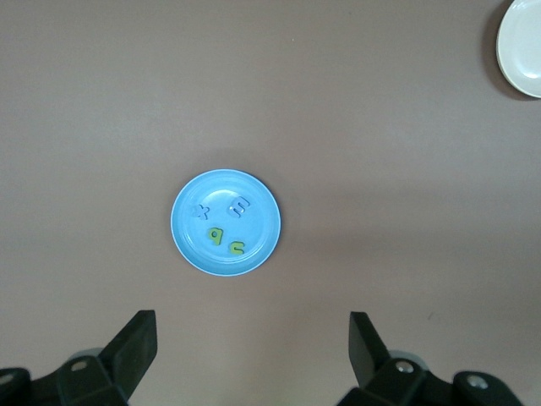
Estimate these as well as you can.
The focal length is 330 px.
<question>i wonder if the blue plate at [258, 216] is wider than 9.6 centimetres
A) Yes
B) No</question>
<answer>A)</answer>
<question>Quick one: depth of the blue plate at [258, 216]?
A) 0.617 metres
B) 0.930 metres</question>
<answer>A)</answer>
